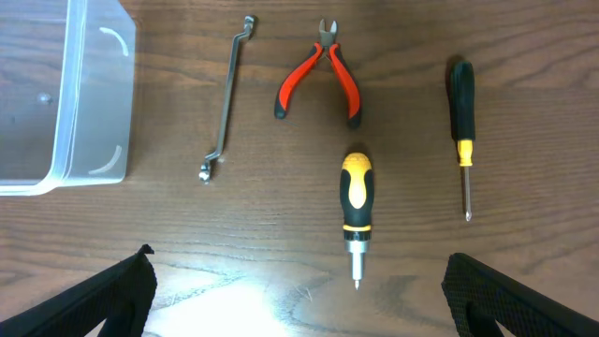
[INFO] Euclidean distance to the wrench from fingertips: 270 mm.
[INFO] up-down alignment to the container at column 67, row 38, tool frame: Up by 66 mm.
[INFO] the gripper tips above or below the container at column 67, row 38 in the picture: Below.
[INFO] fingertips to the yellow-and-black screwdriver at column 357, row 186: 170 mm.
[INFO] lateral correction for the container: Left.
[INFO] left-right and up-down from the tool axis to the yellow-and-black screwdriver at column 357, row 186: Right by 50 mm, then down by 50 mm.
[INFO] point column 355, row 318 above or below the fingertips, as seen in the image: Below.
